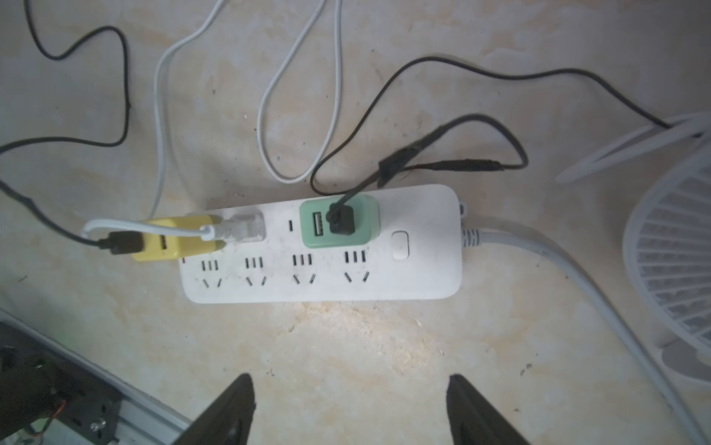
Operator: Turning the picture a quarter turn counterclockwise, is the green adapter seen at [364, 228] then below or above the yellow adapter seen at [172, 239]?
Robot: above
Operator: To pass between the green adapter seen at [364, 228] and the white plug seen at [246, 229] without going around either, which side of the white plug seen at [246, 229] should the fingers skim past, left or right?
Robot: right
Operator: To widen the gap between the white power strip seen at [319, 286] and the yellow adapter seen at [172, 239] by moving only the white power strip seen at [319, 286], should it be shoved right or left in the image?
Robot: right
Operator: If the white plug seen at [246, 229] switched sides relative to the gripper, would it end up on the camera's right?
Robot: yes
